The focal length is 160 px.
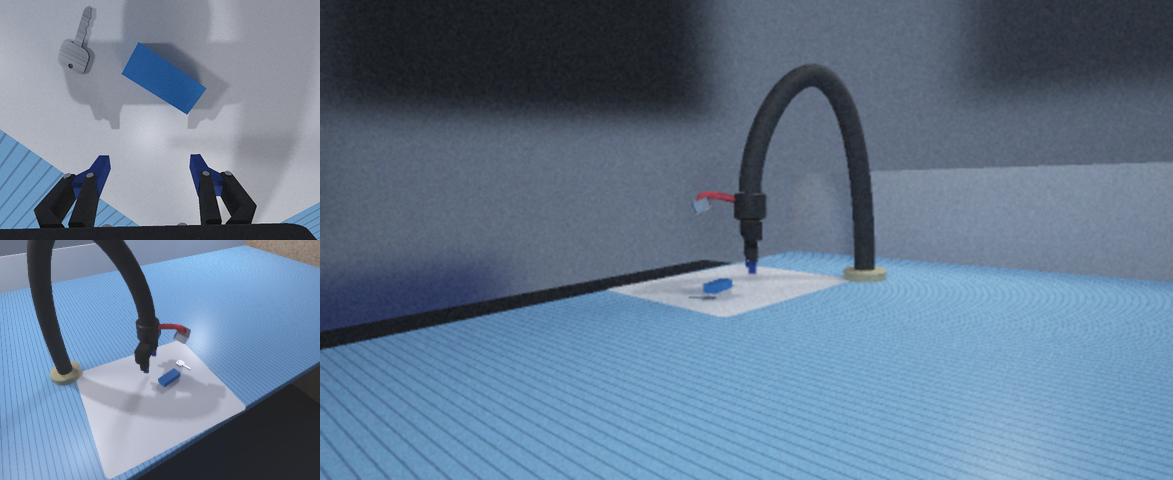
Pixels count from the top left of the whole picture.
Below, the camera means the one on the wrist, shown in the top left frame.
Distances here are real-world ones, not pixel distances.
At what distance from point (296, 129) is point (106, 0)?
0.217m

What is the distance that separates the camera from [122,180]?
19.6cm

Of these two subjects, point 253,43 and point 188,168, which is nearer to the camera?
point 253,43

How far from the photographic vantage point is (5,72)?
148 millimetres

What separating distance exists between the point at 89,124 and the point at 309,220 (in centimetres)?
31.5

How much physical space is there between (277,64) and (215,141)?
0.091 metres

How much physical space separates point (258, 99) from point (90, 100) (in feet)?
0.537

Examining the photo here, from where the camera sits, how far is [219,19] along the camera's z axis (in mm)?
135

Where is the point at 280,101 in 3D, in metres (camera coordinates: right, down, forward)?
(0.118, -0.018, 0.162)

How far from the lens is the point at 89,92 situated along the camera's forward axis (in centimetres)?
15.6

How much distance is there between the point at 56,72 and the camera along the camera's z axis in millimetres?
149

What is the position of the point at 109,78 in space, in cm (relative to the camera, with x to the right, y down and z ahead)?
(-4.6, -3.8, 15.1)

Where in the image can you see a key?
[76,48]

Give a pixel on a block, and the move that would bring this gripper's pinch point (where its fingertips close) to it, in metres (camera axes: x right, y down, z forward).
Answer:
[163, 79], offset (0.011, -0.069, -0.004)

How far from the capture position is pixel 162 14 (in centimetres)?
13.3

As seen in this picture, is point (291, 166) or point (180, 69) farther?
point (291, 166)

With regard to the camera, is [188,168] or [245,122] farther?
[188,168]

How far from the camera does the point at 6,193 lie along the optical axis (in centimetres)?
20.1

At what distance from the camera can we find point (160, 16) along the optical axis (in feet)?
0.438
